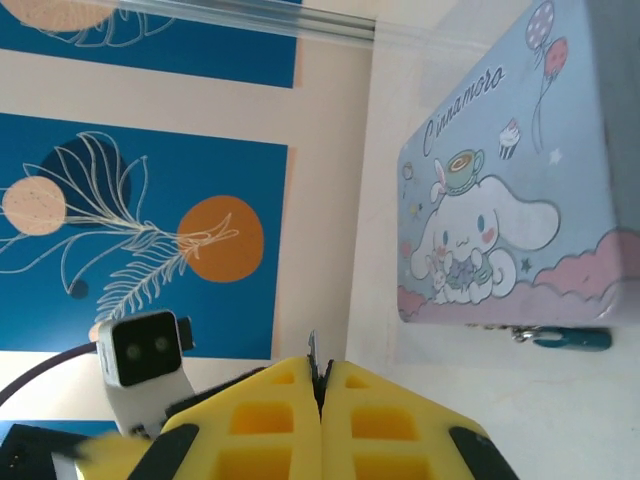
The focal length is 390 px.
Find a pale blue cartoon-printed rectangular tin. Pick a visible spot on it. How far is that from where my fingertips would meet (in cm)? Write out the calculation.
Where the fingertips would meet: pixel (323, 380), depth ≈ 9.4 cm
Pale blue cartoon-printed rectangular tin: pixel (518, 175), depth ≈ 15.9 cm
Ahead = object depth − fingertip depth = 15.9 − 9.4 = 6.5 cm
Right of the fingertips ≈ 8.0 cm
Down from the fingertips ≈ -6.0 cm
Distance = √(ahead² + right² + down²) = √(6.5² + 8.0² + (-6.0)²) = 11.9 cm
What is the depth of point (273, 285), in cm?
74.8
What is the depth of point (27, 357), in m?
0.689
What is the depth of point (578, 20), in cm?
13.4
